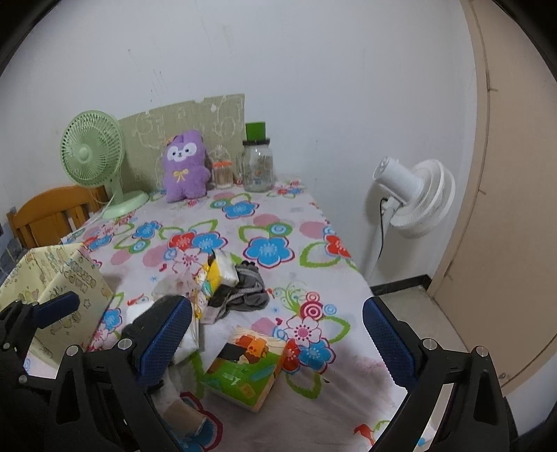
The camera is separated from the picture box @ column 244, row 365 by 160 mm.
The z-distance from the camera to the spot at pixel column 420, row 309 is 1016 mm.
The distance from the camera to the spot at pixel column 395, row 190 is 587 mm.
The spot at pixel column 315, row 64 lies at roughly 502 mm from the camera.
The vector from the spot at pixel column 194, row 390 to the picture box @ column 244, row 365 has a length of 62 mm.
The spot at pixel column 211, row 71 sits 482 mm from the camera.
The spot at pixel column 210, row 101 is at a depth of 537 mm.
